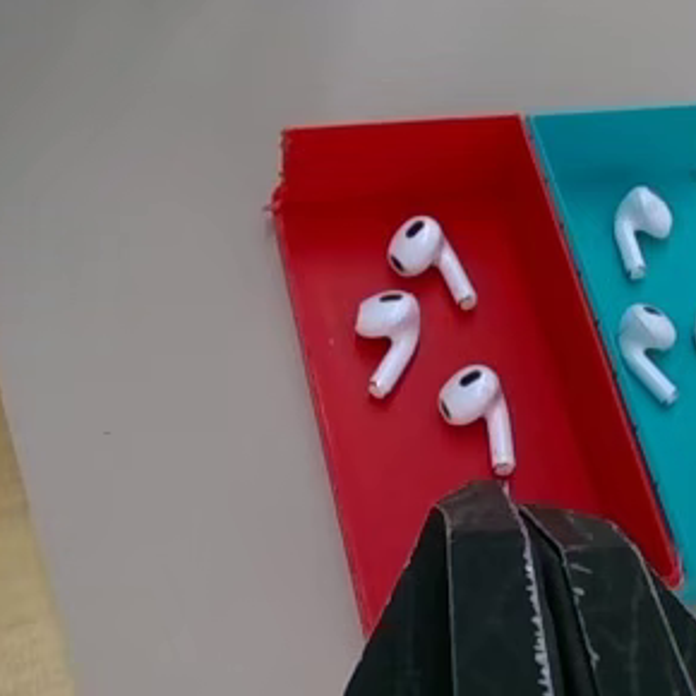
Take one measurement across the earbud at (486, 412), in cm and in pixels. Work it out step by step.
True span ≈ 2.4 cm
Edges: (452, 377), (512, 439)
Apparent span = √((512 − 452)² + (439 − 377)²) = 86 px
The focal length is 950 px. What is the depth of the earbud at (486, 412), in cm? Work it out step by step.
Depth = focal length × true span / apparent span = 950 × 2.4 / 86 = 26.5 cm
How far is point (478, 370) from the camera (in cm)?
26.3
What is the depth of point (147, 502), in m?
0.25
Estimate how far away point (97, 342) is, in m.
0.27
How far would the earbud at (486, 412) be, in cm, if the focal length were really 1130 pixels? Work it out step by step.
Depth = focal length × true span / apparent span = 1130 × 2.4 / 86 = 31.5 cm
